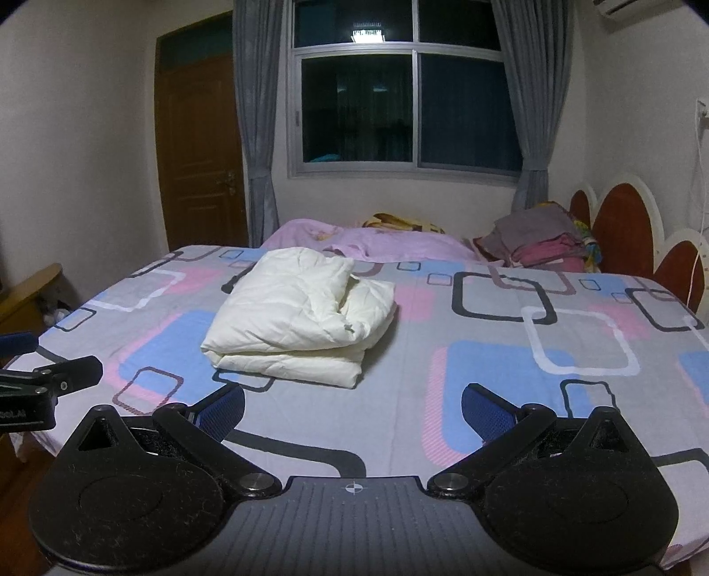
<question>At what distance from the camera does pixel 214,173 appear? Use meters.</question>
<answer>around 2.237 meters</answer>
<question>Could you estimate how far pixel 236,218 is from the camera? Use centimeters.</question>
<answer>around 235.1 centimeters</answer>
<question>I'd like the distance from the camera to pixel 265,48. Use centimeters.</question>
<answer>around 169.5 centimeters</answer>
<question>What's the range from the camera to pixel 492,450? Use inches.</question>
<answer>around 2.7 inches</answer>
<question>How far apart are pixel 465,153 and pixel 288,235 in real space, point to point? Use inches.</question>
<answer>around 54.6 inches</answer>
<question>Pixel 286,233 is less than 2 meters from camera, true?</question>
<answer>yep</answer>
